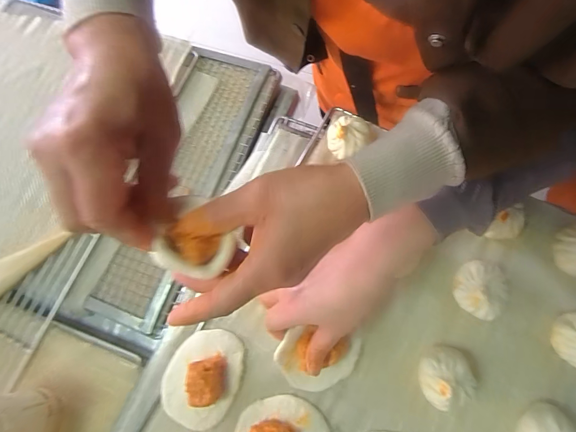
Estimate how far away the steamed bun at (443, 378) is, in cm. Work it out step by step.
Edges: (445, 344), (445, 411)
Actual size ≈ 6.5 cm
Size in the image = 411 − 344 = 67 px
Focal length ≈ 340 px
Distance = focal length × actual size / size in the image = 340 × 6.5 / 67 = 33.0 cm
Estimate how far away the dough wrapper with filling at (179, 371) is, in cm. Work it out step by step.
Edges: (202, 330), (202, 431)
Actual size ≈ 10.6 cm
Size in the image = 431 − 330 = 101 px
Distance = focal length × actual size / size in the image = 340 × 10.6 / 101 = 35.7 cm
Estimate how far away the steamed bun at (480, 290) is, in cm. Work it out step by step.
Edges: (479, 259), (479, 319)
Actual size ≈ 6.2 cm
Size in the image = 319 − 259 = 60 px
Distance = focal length × actual size / size in the image = 340 × 6.2 / 60 = 35.1 cm
